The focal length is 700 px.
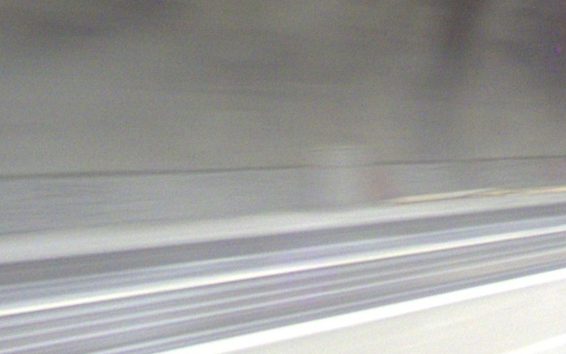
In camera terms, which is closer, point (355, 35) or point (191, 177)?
point (191, 177)

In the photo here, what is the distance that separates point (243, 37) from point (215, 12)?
0.62 m

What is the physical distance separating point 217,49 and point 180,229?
2933 millimetres

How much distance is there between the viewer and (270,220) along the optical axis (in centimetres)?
1048

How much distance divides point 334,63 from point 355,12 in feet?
3.08

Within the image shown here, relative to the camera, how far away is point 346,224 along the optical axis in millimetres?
10259

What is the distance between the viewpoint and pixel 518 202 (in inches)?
497

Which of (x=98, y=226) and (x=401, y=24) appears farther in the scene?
(x=401, y=24)

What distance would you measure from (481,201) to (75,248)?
710 cm

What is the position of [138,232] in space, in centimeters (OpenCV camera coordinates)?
(-182, 67, 968)

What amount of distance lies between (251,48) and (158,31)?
1.54 m

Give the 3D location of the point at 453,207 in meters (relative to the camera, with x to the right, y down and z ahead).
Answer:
(2.90, 0.52, 11.79)

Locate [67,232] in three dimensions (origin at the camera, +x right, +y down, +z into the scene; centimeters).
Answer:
(-270, 66, 971)

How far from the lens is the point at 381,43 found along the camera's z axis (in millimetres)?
12645

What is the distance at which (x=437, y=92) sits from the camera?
1368 cm

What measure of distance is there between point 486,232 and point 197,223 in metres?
4.06

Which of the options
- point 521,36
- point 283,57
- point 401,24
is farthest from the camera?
point 521,36

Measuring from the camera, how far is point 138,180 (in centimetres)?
1075

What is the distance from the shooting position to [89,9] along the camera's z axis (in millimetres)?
10022

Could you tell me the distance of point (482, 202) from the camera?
40.3 ft

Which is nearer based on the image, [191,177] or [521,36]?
[191,177]

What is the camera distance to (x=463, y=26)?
529 inches

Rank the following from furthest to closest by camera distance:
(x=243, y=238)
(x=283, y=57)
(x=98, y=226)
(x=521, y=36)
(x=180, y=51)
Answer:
(x=521, y=36) > (x=283, y=57) > (x=180, y=51) > (x=98, y=226) > (x=243, y=238)
